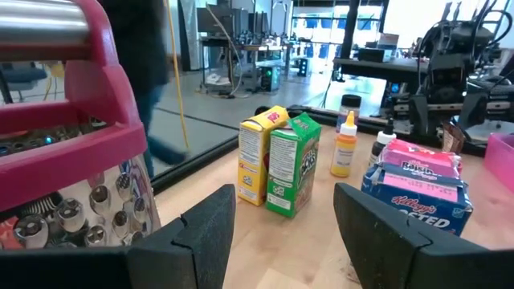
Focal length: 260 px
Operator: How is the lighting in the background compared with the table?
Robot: The windows at the back are very bright and look washed out, while the things on the table are still clearly visible.
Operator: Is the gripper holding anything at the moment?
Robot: No, its dark fingers are open with nothing gripped between them.
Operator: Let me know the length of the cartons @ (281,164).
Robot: 13.6 centimeters
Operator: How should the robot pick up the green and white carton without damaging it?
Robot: It should grip the carton gently by its opposite sides, since thin cardboard can crush, and avoid knocking the yellow carton next to it.
